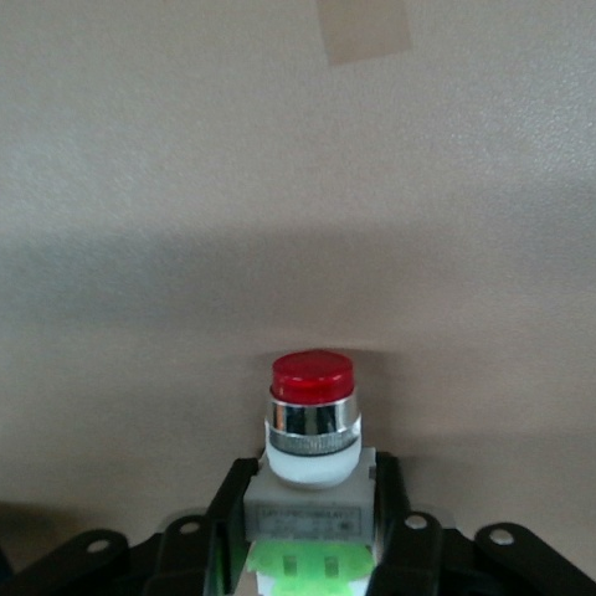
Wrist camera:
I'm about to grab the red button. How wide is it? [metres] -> 0.022
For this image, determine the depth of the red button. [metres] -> 0.129
